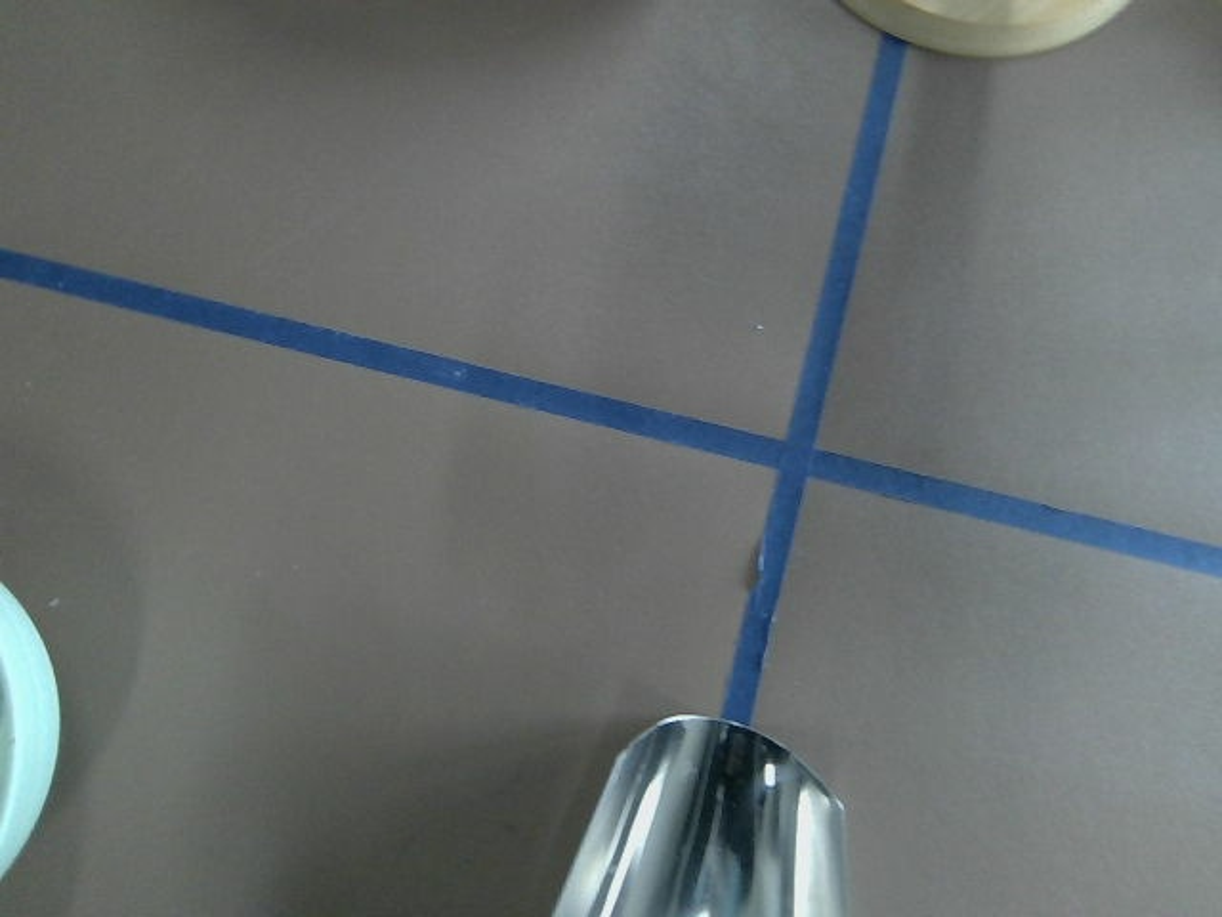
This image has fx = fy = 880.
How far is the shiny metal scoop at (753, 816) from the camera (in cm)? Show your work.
Physical span: about 8.1 cm
Edge pixels: (592, 816), (842, 816)
Span in pixels = 842 - 592 = 250 px
Distance from the camera = focal length * physical span / span in pixels = 880 * 8.1 / 250 = 28.5 cm
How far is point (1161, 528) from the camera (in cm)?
30.1
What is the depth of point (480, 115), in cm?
31.3
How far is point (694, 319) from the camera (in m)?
0.306
